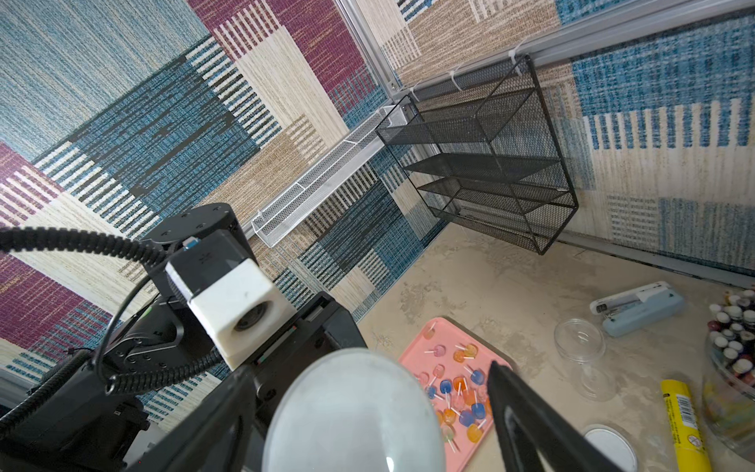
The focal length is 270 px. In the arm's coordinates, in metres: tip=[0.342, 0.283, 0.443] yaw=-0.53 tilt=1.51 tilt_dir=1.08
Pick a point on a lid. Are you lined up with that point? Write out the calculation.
Lid: at (350, 413)
Where the gripper would land, going straight down: (374, 384)
Gap right in the picture ≈ -0.004 m
Gap up in the picture ≈ -0.011 m
Picture right, in the arm's axes = (cos(yaw), sin(yaw)) = (cos(-0.53), sin(-0.53)) = (0.863, -0.506)
Picture up, in the arm's axes = (-sin(yaw), cos(yaw)) = (0.506, 0.863)
Move = gap right * picture right + gap up * picture up = -0.004 * (0.863, -0.506) + (-0.011) * (0.506, 0.863) = (-0.009, -0.007) m
Goal = tip + move = (0.342, 0.283) + (-0.009, -0.007) = (0.333, 0.276) m
Distance to move = sqrt((-0.009)^2 + (-0.007)^2) = 0.011 m
Lined up (within 0.02 m)? 0.011 < 0.02, so yes
